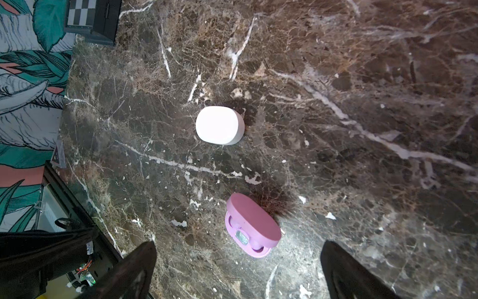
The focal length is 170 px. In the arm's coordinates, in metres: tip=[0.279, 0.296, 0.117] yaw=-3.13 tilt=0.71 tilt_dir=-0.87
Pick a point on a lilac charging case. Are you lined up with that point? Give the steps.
Lilac charging case: at (253, 228)
Spot straight below the gripper: (279, 209)
Error right in the image: about -0.009 m
Error up in the image: about -0.005 m
Image right, in the arm's axes = (cos(yaw), sin(yaw)) = (cos(-3.13), sin(-3.13)) = (-1.000, -0.012)
Image up, in the arm's axes = (-sin(yaw), cos(yaw)) = (0.012, -1.000)
Move = error right * image right + error up * image up = -0.009 * (-1.000, -0.012) + (-0.005) * (0.012, -1.000) = (0.009, 0.005) m
Target = tip + move = (0.279, 0.296) + (0.009, 0.005) = (0.288, 0.301) m
Distance to move = sqrt(0.009^2 + 0.005^2) = 0.010 m
Lined up (within 0.02 m)? 0.010 < 0.02, so yes
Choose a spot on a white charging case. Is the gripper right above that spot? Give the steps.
White charging case: at (219, 122)
Spot straight below the gripper: (279, 209)
Error right in the image: about -0.058 m
Error up in the image: about 0.090 m
Image right, in the arm's axes = (cos(yaw), sin(yaw)) = (cos(-3.13), sin(-3.13)) = (-1.000, -0.012)
Image up, in the arm's axes = (-sin(yaw), cos(yaw)) = (0.012, -1.000)
Move = error right * image right + error up * image up = -0.058 * (-1.000, -0.012) + 0.090 * (0.012, -1.000) = (0.059, -0.089) m
Target = tip + move = (0.279, 0.296) + (0.059, -0.089) = (0.338, 0.207) m
Distance to move = sqrt(0.059^2 + (-0.089)^2) = 0.107 m
Lined up (within 0.02 m)? 0.107 >= 0.02, so no
